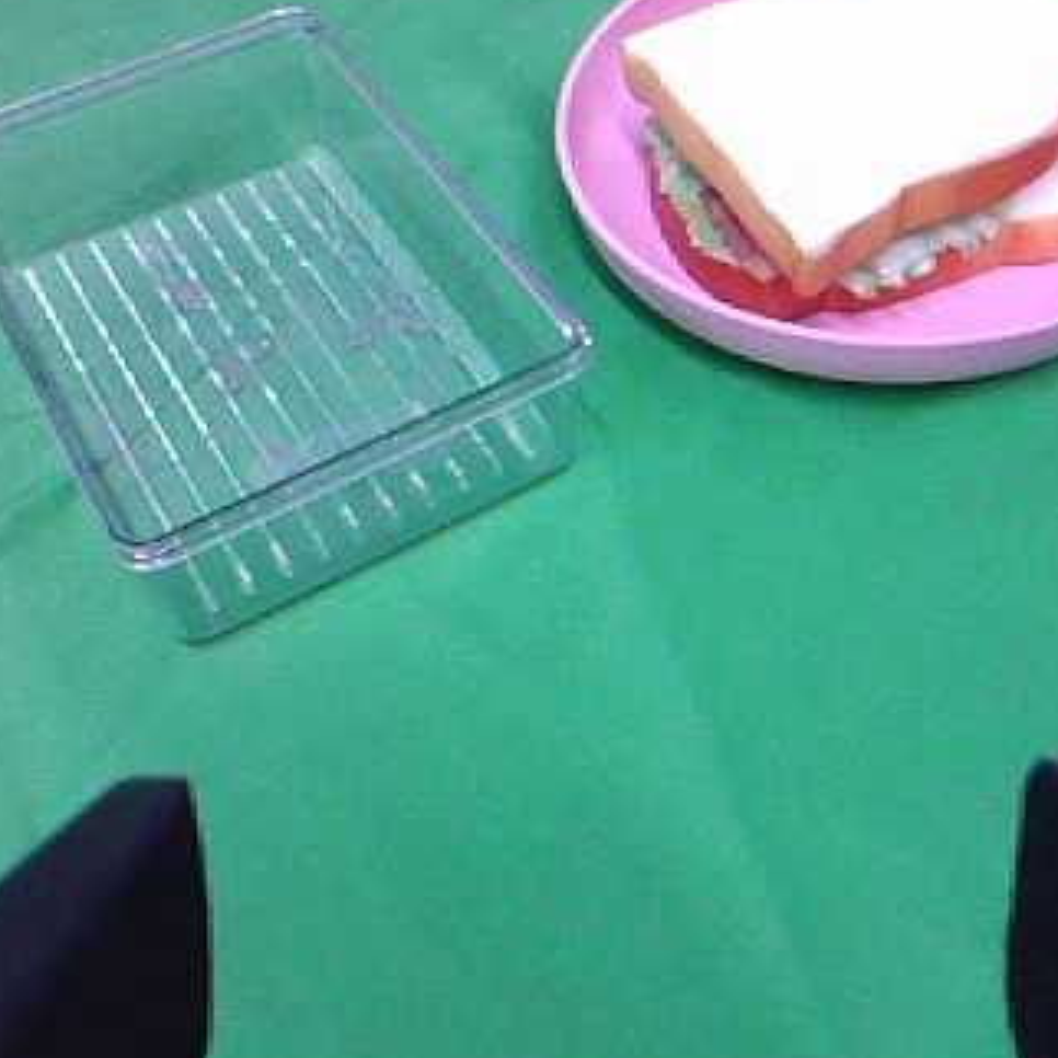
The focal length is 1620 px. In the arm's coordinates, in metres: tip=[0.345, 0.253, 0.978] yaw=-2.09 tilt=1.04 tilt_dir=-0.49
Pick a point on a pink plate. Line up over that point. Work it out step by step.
Pink plate: at (1007, 317)
Where the gripper would land: below the picture
Offset right in the picture ≈ 0.116 m
Offset up in the picture ≈ 0.287 m
Picture right, in the arm's axes = (cos(yaw), sin(yaw)) = (cos(-2.09), sin(-2.09)) = (-0.496, -0.868)
Picture up, in the arm's axes = (-sin(yaw), cos(yaw)) = (0.868, -0.496)
Move = offset right × picture right + offset up × picture up = 0.116 × (-0.496, -0.868) + 0.287 × (0.868, -0.496) = (0.192, -0.243) m
Target = tip + move = (0.345, 0.253) + (0.192, -0.243) = (0.537, 0.010) m
Length of the move = √(0.192² + (-0.243)²) = 0.310 m
Lined up before the move (within 0.02 m)? 0.310 ≥ 0.02, so no
